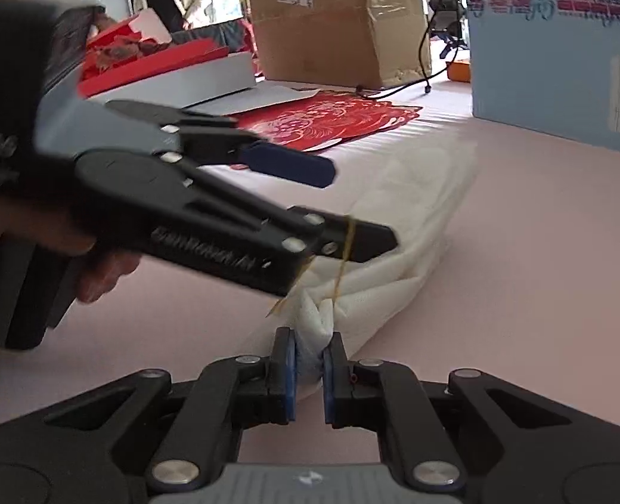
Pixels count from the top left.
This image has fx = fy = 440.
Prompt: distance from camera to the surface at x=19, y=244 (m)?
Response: 0.169 m.

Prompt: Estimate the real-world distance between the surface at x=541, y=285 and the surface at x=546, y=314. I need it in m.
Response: 0.024 m.

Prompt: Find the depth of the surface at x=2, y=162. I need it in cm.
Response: 13.3 cm.

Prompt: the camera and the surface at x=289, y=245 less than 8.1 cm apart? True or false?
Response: False.

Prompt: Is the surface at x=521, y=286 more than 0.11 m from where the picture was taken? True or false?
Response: True.

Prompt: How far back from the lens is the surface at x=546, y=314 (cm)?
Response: 19.9 cm.

